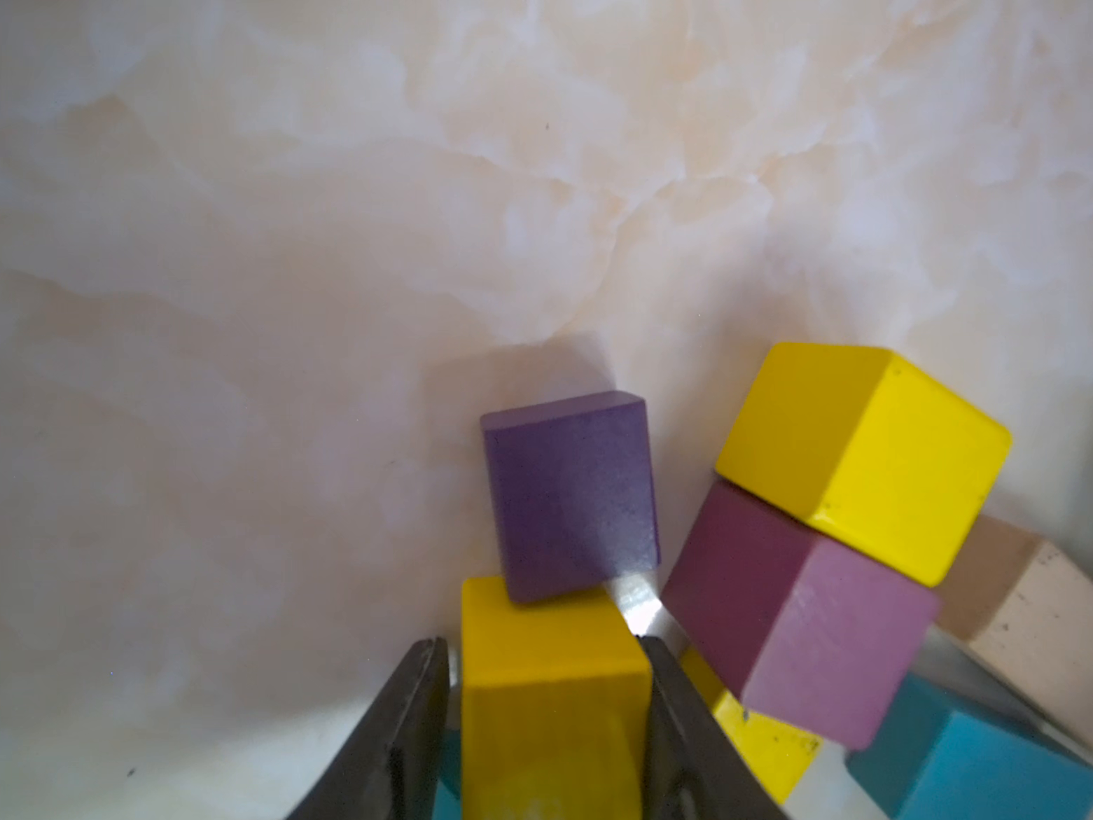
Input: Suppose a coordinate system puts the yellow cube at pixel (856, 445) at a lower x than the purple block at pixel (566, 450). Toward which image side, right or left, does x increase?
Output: left
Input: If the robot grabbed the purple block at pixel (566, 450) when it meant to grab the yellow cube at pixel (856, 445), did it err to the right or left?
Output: left
